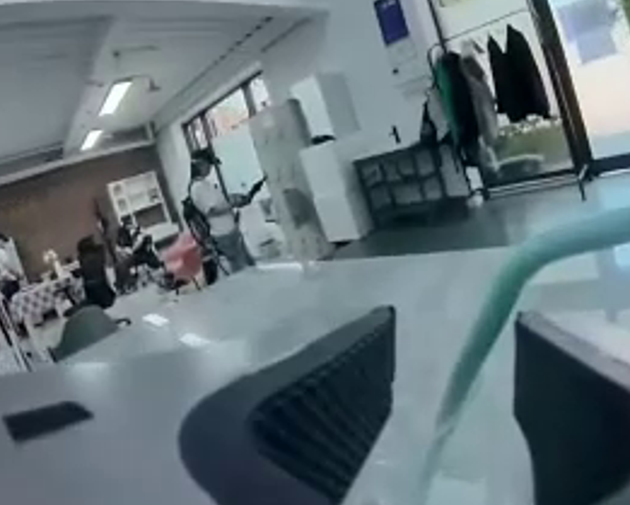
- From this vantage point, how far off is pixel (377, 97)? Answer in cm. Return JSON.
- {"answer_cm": 321.7}
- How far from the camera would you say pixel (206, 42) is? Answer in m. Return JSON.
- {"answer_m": 3.983}
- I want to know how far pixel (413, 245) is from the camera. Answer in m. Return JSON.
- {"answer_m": 2.831}
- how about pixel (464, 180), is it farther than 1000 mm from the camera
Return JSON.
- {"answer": true}
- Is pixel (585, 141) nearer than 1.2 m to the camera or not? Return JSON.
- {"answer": false}
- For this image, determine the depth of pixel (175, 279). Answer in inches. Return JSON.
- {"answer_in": 216.0}
